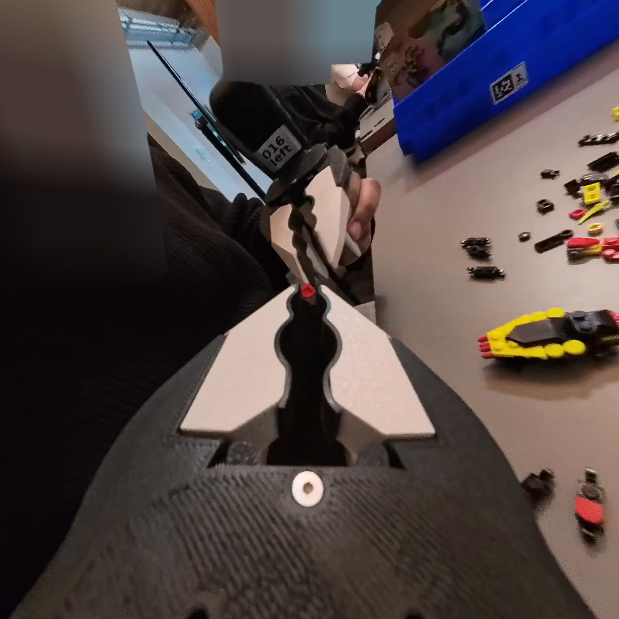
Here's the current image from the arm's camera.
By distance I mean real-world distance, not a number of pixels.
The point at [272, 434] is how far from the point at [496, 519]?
Approximately 51 millimetres.
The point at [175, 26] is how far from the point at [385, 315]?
Approximately 5558 millimetres.
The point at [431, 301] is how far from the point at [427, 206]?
Approximately 181 millimetres.
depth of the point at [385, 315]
Approximately 275 millimetres.
